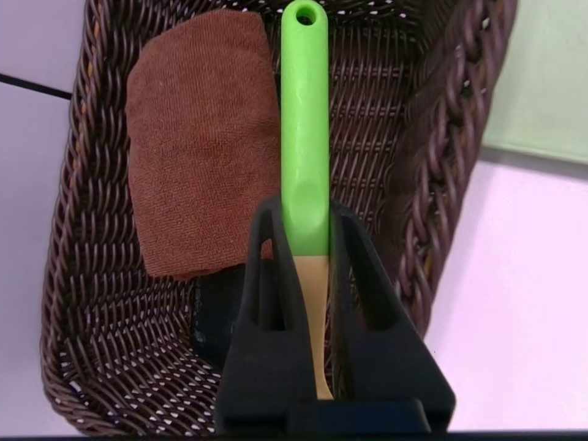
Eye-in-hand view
Measured from the camera, the folded brown terry cloth located at 197,140 is 18.2 cm away.
Pixel 494,408 lies at roughly 23.0 cm from the camera.
Measured from the camera, the closer of pixel 436,180 and pixel 101,320 is pixel 436,180.
The estimated depth of pixel 158,263 from the camera is 19.6 cm.
Taking pixel 289,49 as the reference, pixel 213,362 is farther away by 14.0 cm.
Measured from the camera, pixel 40,333 is 24.1 cm away.
The distance from pixel 40,333 to the folded brown terry cloth located at 197,140 is 17.0 cm.
